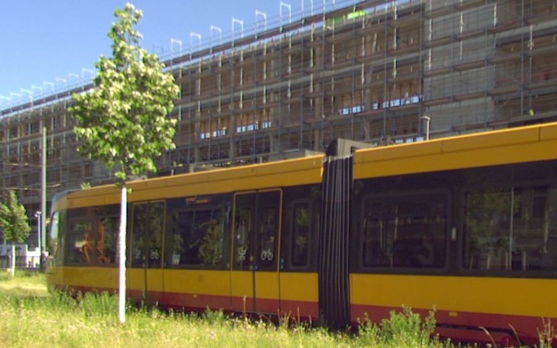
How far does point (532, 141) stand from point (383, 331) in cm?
330

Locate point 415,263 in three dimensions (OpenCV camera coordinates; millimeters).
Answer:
(2146, 1354, 11059)

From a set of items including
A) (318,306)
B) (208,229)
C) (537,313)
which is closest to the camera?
(537,313)

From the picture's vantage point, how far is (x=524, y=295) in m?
9.66

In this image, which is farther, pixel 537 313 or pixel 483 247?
pixel 483 247

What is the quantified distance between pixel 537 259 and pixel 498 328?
44.6 inches

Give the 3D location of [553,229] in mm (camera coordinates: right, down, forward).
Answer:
(3871, 753, 9827)

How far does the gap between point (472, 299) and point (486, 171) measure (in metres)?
1.86

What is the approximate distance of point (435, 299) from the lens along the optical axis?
10.8m

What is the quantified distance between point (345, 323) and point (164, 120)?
478 centimetres

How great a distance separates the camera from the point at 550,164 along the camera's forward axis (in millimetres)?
9692

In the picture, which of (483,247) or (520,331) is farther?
(483,247)

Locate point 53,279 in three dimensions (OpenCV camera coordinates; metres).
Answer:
(-6.38, 2.96, 20.98)

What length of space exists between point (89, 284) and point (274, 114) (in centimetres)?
4555

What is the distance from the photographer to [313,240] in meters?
12.9

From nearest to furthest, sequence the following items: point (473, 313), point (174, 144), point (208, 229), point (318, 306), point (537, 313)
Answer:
point (537, 313) < point (473, 313) < point (318, 306) < point (174, 144) < point (208, 229)

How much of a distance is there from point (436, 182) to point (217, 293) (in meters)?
5.93

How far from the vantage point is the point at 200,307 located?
1552 centimetres

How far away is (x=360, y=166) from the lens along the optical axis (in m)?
12.3

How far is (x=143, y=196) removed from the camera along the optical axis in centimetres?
1772

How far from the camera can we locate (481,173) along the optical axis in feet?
34.2

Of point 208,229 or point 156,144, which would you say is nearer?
point 156,144

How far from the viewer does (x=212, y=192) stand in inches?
607
